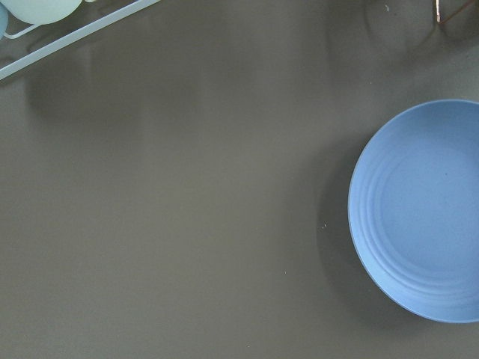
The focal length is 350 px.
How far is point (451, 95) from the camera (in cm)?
38.6
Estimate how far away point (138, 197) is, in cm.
36.3
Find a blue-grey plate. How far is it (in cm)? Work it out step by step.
Position in the image: (413, 206)
Endpoints: (413, 107), (413, 312)
Span in the image = 312 − 107 = 205 px
True span ≈ 20.7 cm
Distance from the camera = focal length × true span ÷ span in the image = 350 × 20.7 ÷ 205 = 35.3 cm
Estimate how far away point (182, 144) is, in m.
0.368
